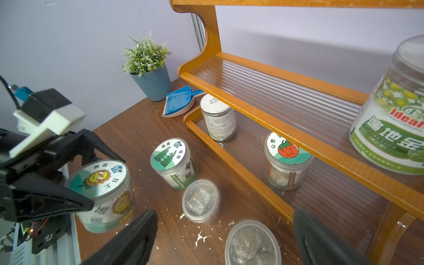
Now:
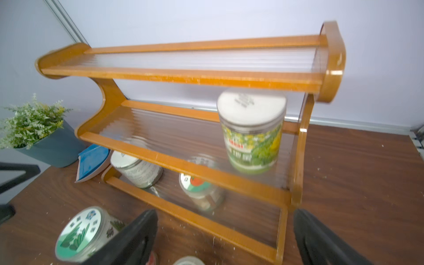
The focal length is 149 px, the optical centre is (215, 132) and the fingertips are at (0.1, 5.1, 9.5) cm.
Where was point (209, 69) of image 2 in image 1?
out of view
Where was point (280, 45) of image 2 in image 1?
out of view
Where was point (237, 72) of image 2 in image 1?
out of view
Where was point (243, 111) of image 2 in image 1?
out of view
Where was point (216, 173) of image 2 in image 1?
[330, 149]
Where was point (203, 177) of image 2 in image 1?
[312, 148]
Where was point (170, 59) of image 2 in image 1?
out of view
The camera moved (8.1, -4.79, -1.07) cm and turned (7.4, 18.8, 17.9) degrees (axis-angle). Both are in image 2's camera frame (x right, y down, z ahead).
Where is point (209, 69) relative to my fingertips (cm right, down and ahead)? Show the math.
Same point in image 1: out of view, so can't triangulate
Depth ~ 16.3 cm
Right of the camera ~ -0.6 cm
Down from the camera ~ -6.4 cm
Offset = (right, down, depth) - fingertips = (-0.6, -6.4, 16.3) - (0.1, 5.1, 9.5) = (-0.7, -11.5, 6.8) cm
Between the fingers? no
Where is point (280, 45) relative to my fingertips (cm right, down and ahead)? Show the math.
Same point in image 1: out of view, so can't triangulate
Depth ~ 17.7 cm
Right of the camera ~ 7.8 cm
Down from the camera ~ -9.7 cm
Offset = (right, down, depth) - fingertips = (7.8, -9.7, 17.7) - (0.1, 5.1, 9.5) = (7.7, -14.8, 8.2) cm
Between the fingers? no
